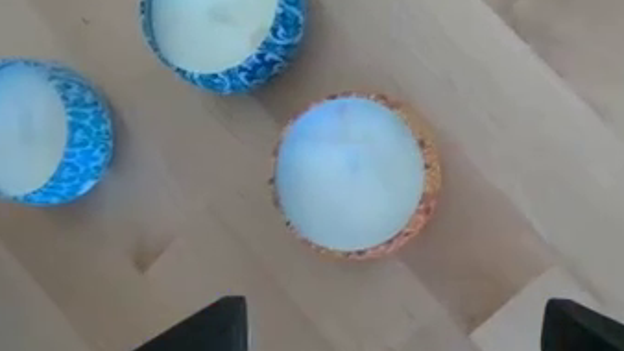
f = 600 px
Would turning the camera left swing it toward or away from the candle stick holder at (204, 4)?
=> toward
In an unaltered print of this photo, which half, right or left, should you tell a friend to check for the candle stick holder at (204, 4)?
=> left
